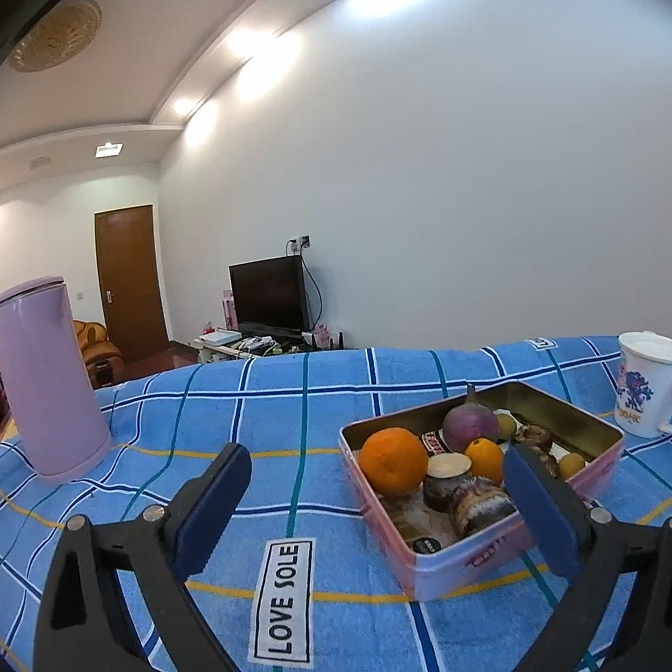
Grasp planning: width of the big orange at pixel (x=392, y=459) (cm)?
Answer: I'd put it at 4.4 cm.
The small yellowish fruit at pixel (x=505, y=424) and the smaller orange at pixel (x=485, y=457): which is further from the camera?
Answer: Farther: the small yellowish fruit
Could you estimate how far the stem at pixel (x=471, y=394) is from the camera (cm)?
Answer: 28.0 cm from the camera.
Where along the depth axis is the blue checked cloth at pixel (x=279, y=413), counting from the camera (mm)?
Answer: Roughly 332 mm.
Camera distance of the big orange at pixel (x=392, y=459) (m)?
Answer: Estimated at 0.198 m.
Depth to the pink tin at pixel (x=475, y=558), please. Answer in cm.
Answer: 14.1 cm from the camera.
